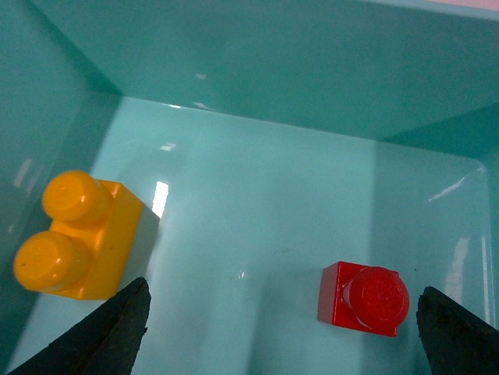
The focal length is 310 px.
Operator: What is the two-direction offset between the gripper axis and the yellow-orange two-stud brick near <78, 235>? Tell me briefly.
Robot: You'd move 9.6 centimetres left and 2.4 centimetres down.
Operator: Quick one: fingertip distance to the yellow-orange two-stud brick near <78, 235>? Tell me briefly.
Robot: Around 10.9 centimetres, I'd say.
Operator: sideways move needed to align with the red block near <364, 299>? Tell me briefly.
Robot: Just about 3.7 centimetres right.
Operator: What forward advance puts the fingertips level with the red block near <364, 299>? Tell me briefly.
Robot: About 1.5 centimetres, forward only.
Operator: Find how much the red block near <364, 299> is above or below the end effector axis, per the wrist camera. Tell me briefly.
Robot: That's 3.3 centimetres down, gripper frame.
